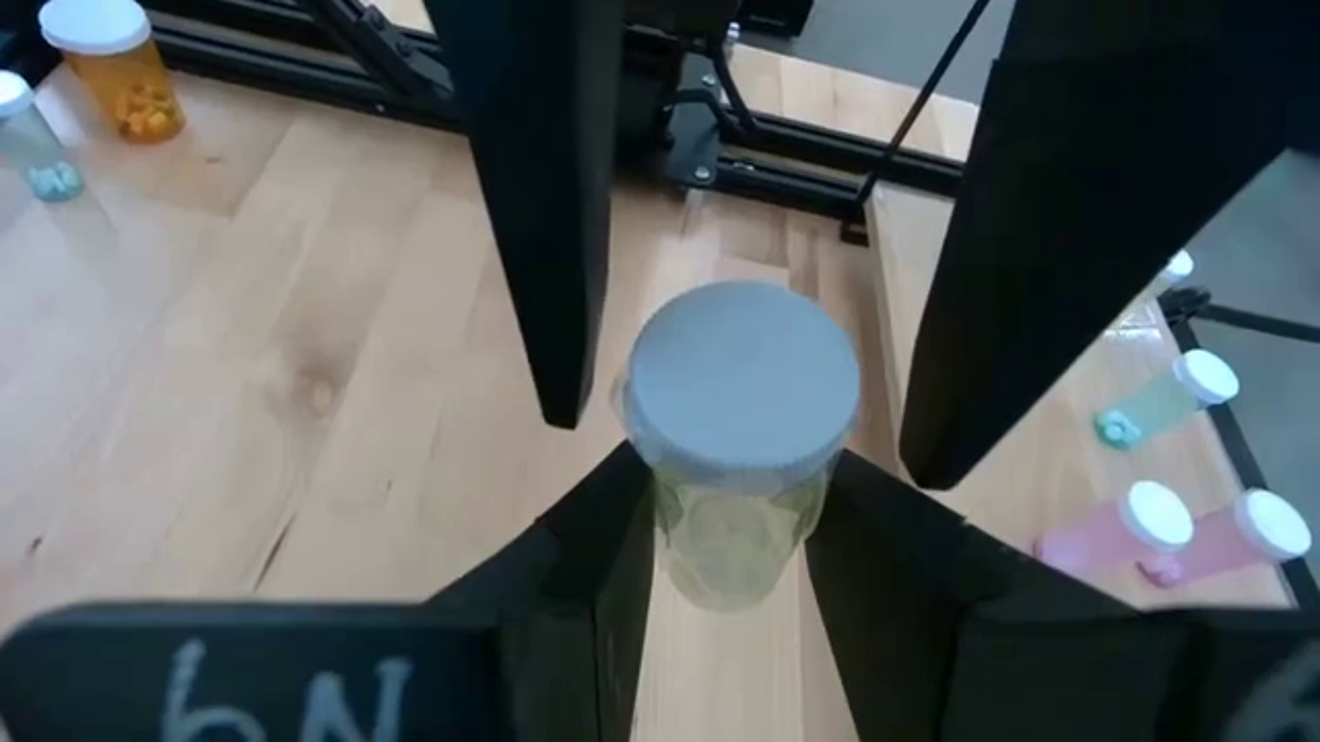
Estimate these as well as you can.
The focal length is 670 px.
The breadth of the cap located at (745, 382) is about 1.0 inches.
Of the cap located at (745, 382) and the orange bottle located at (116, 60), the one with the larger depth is the orange bottle.
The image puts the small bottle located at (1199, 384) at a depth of 12.1 inches.
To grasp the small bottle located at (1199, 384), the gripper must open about 1.0 inches.
